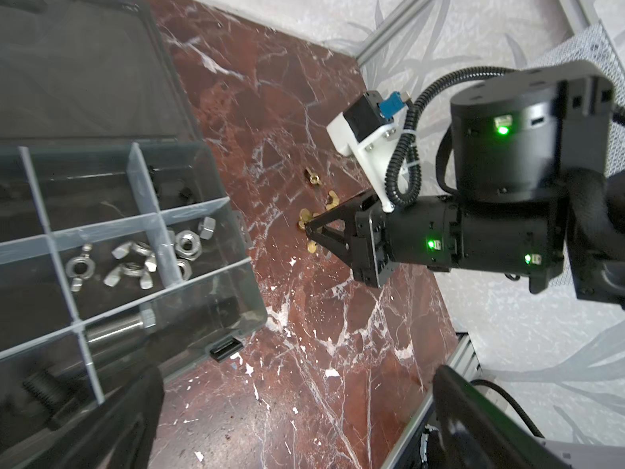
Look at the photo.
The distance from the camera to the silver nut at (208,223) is 296 mm.
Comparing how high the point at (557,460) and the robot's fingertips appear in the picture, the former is lower.
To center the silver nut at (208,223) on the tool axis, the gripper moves 99 mm left and 39 mm down.
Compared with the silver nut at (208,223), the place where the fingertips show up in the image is lower.
